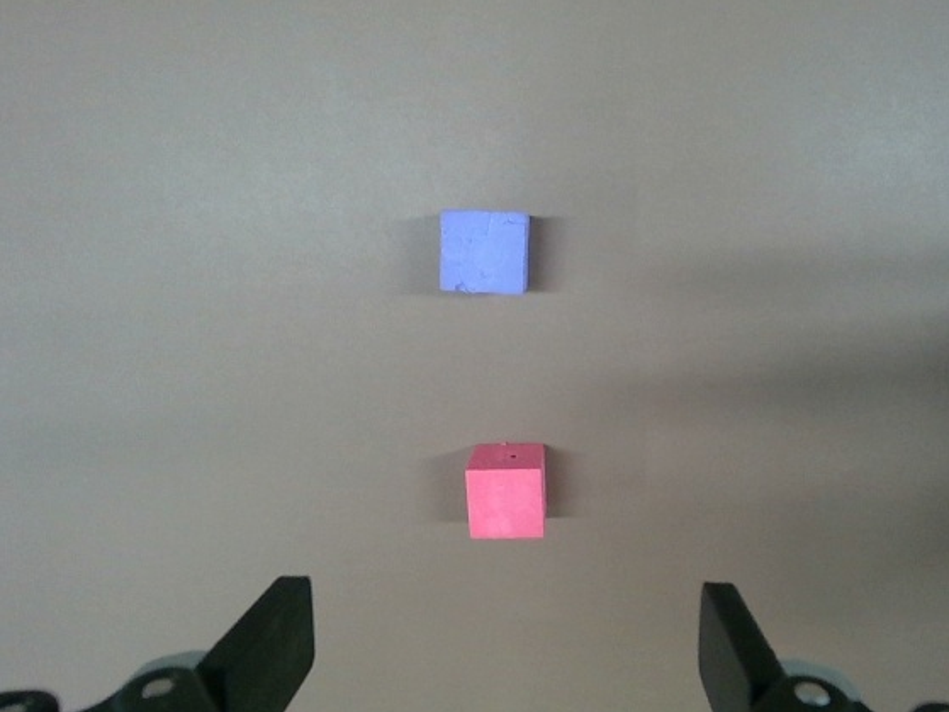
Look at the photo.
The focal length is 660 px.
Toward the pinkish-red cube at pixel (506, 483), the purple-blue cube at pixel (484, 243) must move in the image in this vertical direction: down.
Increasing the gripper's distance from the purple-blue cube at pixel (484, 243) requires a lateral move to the right.
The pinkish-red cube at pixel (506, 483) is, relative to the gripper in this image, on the left.
